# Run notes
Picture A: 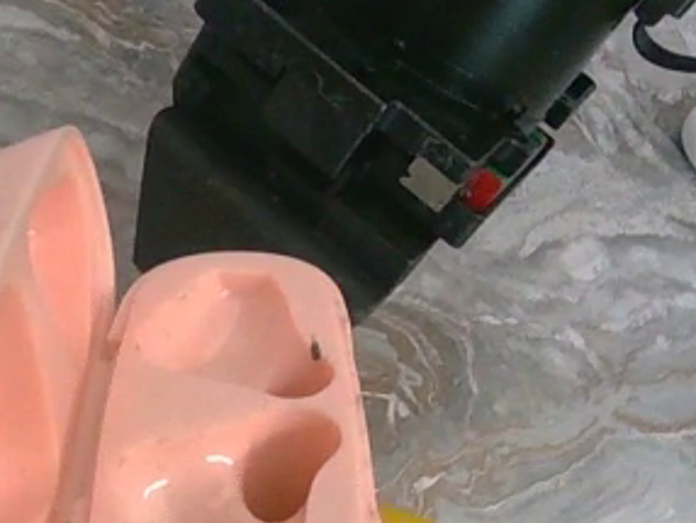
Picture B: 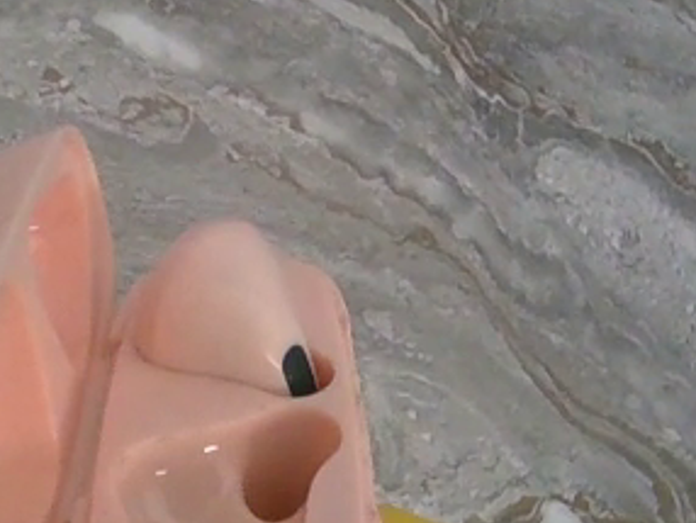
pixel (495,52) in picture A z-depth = 18.3 centimeters
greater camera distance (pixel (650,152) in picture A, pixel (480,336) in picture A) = pixel (650,152) in picture A
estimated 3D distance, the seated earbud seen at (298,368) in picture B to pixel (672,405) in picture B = 26.1 centimeters
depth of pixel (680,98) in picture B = 38.3 centimeters
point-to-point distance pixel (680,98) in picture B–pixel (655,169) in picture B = 4.2 centimeters
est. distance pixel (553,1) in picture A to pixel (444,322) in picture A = 14.9 centimeters
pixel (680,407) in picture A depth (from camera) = 33.2 centimeters
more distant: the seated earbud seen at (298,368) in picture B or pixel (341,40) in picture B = pixel (341,40) in picture B
